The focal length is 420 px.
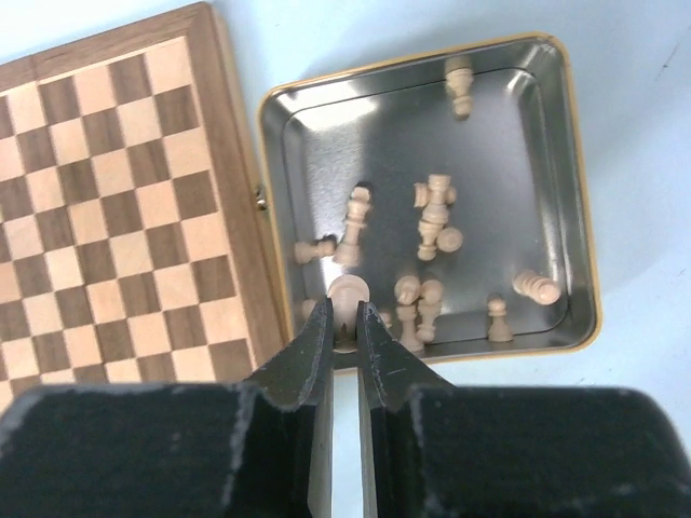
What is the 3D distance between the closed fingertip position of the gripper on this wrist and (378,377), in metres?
0.07

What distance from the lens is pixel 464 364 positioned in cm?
30.0

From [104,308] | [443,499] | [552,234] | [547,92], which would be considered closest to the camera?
[443,499]

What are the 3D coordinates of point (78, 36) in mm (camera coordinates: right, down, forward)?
(-213, -176, 327)

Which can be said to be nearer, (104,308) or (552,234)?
(552,234)

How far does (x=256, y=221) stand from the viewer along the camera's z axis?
29.3 cm

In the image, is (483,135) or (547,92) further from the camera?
(483,135)

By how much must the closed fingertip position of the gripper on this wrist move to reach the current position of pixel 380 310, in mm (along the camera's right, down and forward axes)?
(23, 18, 153)

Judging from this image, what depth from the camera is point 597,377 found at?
287 millimetres

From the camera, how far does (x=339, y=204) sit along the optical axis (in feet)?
0.99

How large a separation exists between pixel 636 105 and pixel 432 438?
319 millimetres

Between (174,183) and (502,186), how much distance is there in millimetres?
228

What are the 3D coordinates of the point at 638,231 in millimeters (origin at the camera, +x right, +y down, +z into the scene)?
(190, -20, 276)

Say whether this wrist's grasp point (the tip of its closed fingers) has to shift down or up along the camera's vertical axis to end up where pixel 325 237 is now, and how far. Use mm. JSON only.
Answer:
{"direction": "up", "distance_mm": 34}

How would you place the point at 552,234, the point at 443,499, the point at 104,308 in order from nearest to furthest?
the point at 443,499
the point at 552,234
the point at 104,308

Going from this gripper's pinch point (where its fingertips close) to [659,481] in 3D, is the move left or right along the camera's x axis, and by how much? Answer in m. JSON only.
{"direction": "right", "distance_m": 0.023}

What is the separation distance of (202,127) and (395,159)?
0.14m

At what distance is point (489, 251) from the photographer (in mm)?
288

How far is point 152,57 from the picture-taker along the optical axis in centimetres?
29.4

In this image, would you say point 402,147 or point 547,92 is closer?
point 547,92

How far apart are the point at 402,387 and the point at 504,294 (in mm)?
234

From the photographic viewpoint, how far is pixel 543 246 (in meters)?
0.28

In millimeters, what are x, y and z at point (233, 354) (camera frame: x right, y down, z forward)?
(-83, 66, 301)

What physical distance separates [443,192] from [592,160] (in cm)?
10.2

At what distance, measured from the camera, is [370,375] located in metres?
0.08

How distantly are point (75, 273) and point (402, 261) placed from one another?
0.24 m

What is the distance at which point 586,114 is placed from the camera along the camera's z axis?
275mm
